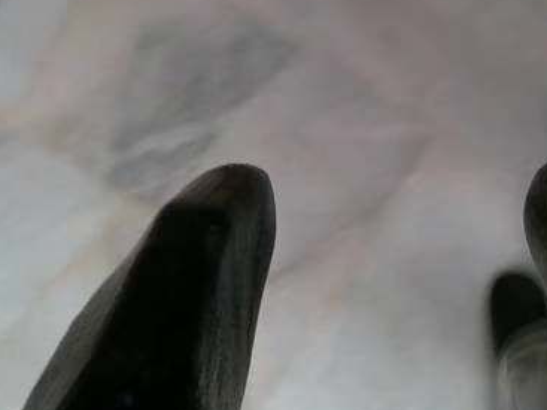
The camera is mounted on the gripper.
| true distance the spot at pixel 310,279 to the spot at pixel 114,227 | 0.233m |
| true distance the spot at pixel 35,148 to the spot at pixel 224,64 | 0.249m |
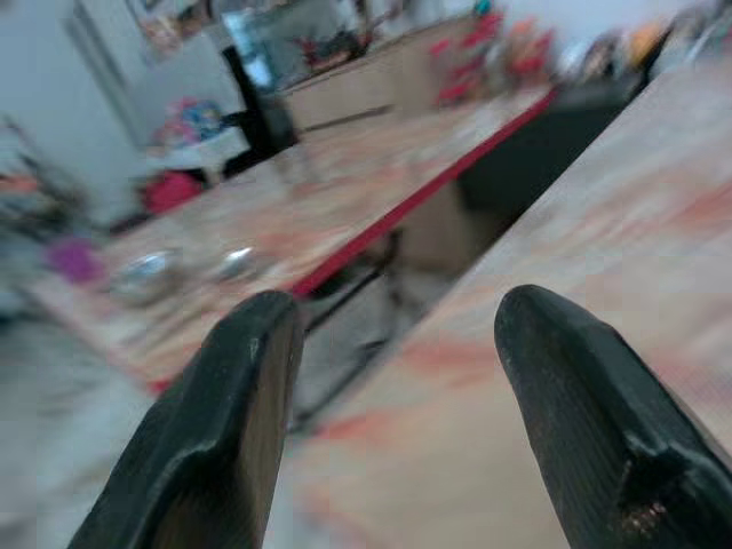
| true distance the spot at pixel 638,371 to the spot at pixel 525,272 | 0.270m |
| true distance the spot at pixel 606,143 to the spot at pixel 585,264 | 0.274m |
